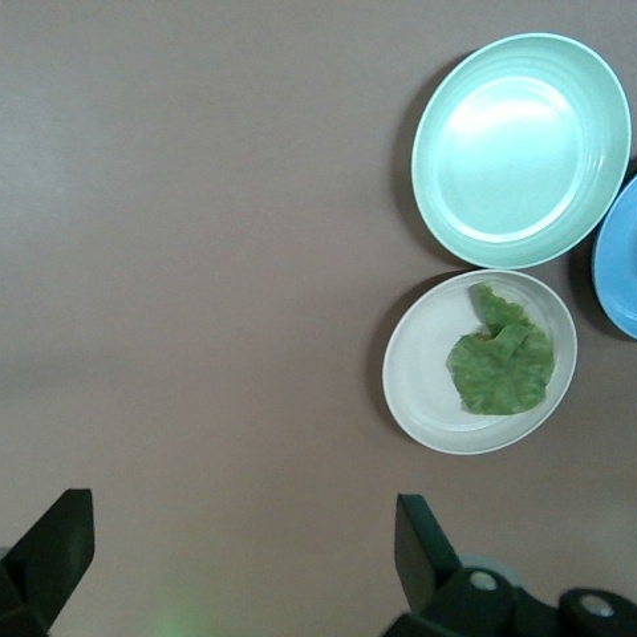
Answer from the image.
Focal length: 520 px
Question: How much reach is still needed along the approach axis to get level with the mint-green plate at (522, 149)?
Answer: 32.0 centimeters.

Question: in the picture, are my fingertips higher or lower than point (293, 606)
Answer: The fingertips are higher in the picture.

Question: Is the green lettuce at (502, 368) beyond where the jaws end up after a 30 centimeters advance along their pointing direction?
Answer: Yes

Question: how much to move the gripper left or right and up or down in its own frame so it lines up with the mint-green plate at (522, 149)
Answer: The gripper should go 23.3 centimeters to the right and 19.4 centimeters up.

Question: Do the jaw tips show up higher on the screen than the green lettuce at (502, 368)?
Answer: No.

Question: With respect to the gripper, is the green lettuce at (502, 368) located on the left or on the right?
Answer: Going by the photo, right.

